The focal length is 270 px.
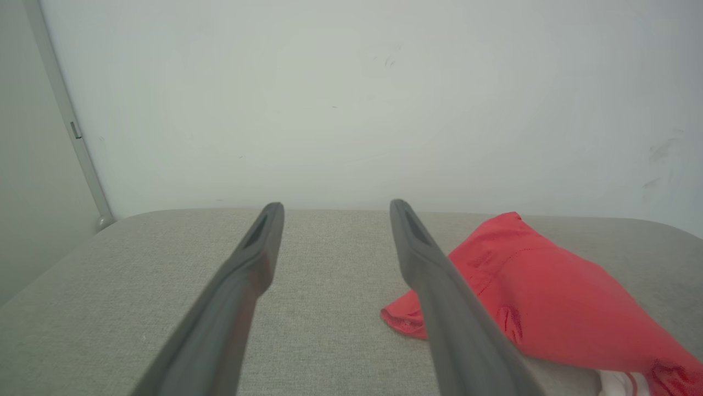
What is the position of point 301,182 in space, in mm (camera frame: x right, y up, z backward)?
(-114, 16, -642)

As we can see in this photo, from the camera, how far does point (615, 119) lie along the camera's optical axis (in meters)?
0.60

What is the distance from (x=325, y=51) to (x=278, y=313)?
0.47 meters

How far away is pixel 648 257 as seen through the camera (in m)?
0.39

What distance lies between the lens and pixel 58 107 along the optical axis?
0.51 meters

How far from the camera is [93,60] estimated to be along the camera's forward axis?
0.51 m

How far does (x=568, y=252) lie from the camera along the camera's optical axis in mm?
280

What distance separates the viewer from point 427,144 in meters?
0.61

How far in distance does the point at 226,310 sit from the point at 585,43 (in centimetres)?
77.4

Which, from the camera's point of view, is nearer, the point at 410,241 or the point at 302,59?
the point at 410,241

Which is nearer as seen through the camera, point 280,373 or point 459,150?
point 280,373

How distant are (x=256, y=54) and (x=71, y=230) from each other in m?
0.55

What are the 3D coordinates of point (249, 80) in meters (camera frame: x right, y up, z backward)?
(-0.203, 0.222, -0.544)

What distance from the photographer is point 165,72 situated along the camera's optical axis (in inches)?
20.86

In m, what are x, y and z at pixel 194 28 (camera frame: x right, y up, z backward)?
(-0.294, 0.305, -0.500)

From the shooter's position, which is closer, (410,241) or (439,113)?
(410,241)

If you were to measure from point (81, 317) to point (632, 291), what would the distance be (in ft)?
2.06

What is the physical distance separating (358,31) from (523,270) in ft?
1.59

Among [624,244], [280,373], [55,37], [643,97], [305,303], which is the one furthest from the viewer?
[643,97]

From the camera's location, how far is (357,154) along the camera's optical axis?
0.61m

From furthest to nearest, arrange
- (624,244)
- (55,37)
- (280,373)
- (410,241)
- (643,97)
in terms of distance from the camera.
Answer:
(643,97) > (55,37) > (624,244) > (280,373) > (410,241)

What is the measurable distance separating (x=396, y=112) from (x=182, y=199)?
0.55 meters

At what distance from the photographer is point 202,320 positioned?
0.06 meters
